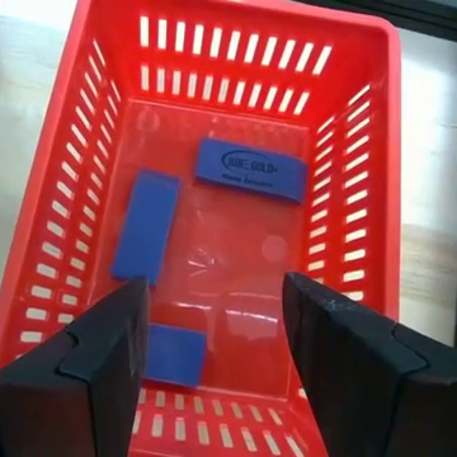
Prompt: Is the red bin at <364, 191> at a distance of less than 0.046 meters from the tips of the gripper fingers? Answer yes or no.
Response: No.

